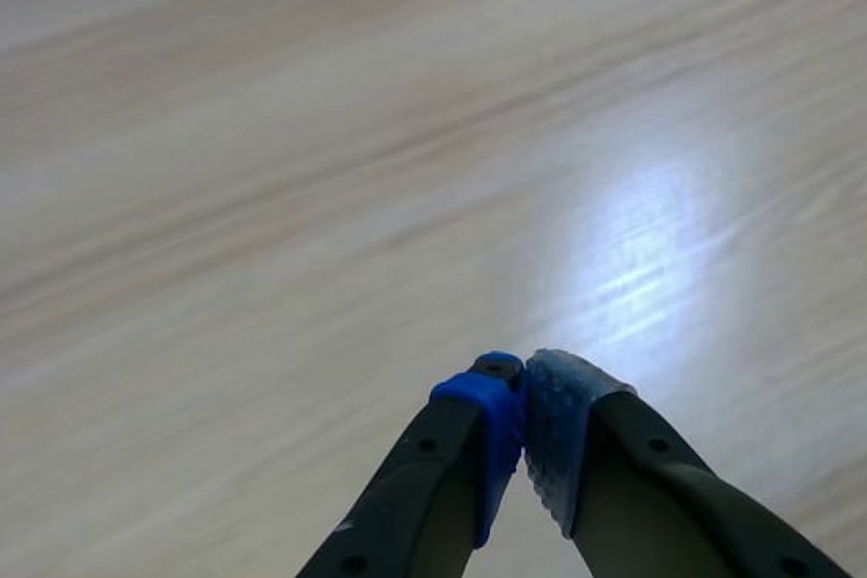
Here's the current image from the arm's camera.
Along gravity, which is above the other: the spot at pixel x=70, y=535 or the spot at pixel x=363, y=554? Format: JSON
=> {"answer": "spot at pixel x=363, y=554"}
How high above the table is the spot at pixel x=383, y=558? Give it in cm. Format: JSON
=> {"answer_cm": 11.0}
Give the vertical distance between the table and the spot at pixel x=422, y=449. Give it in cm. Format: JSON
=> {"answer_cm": 9.2}
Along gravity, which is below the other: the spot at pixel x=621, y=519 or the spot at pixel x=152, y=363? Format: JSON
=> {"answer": "spot at pixel x=152, y=363"}
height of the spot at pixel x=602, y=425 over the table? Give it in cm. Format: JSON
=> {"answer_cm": 9.0}
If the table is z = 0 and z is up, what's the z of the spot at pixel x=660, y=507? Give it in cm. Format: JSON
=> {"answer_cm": 9.9}
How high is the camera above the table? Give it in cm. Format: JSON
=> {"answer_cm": 18.4}
